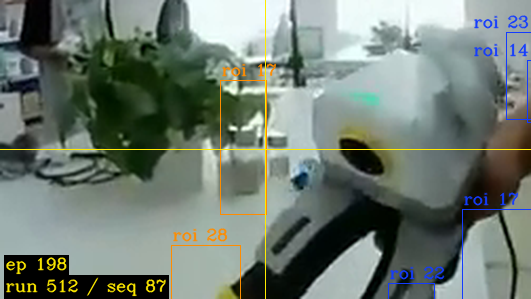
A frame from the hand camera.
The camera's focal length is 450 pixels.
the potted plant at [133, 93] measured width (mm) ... 279
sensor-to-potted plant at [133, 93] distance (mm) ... 739
